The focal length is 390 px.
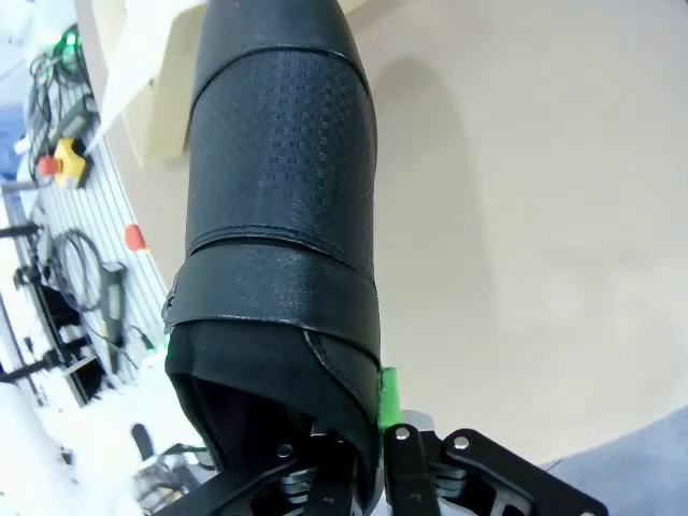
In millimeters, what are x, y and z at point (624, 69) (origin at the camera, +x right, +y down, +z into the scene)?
(191, -132, 180)

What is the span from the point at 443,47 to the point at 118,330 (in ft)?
2.337

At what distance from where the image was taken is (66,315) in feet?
2.686

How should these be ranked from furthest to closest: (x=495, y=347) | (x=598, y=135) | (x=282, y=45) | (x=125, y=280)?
1. (x=125, y=280)
2. (x=495, y=347)
3. (x=598, y=135)
4. (x=282, y=45)

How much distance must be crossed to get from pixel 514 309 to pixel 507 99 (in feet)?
0.483

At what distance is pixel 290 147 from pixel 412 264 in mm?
209

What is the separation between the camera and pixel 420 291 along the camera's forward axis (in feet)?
0.973

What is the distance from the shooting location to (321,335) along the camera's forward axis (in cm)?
9.1

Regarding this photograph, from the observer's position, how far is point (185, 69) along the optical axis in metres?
0.238

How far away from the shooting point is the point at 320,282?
95 mm

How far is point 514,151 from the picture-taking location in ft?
0.776

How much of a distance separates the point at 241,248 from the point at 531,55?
23.8 cm

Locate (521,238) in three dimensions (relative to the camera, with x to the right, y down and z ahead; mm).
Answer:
(130, -22, 248)

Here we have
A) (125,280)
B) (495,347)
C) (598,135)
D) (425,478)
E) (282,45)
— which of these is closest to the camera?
(425,478)

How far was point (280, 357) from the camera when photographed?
8.7cm

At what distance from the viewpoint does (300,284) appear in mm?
92

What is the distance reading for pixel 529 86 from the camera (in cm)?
21.8

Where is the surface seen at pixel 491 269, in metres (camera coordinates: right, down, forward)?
(0.113, -0.001, 0.265)

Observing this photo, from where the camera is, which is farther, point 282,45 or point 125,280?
point 125,280

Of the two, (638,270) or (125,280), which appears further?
(125,280)

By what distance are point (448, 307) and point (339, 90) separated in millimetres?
216

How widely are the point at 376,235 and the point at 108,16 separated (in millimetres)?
497
